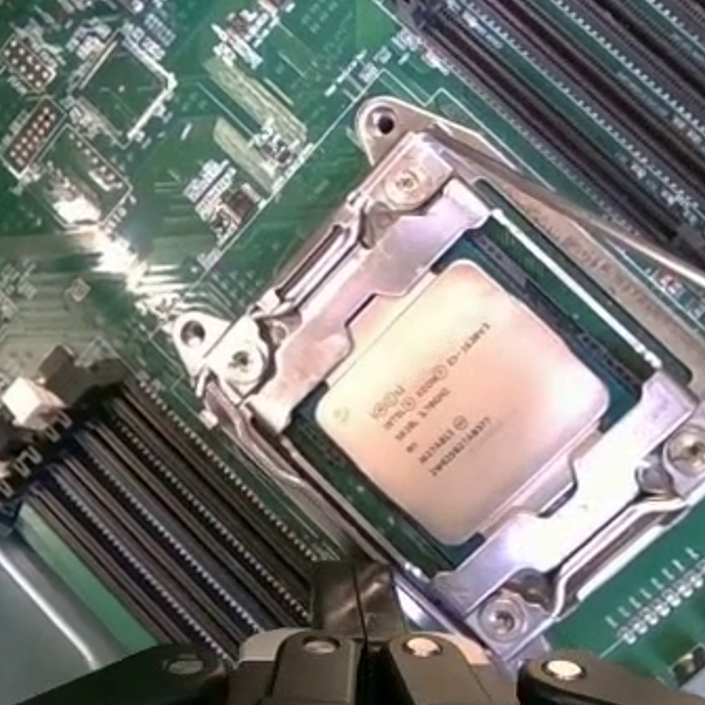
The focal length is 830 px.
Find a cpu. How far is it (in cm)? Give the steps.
Pixel: (462, 406)
Edge pixels: (379, 487), (544, 323)
Span in the image = √((544 - 379)² + (487 - 323)²) = 233 px
Real span ≈ 4.2 cm
Distance from the camera = focal length · real span / span in the image = 830 · 4.2 / 233 = 15.0 cm
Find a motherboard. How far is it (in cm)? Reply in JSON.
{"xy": [141, 105], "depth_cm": 16.9}
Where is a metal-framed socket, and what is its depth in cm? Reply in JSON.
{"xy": [292, 307], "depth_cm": 15.9}
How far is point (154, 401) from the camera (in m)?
0.174
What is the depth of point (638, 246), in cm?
13.8
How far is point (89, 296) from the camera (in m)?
0.176
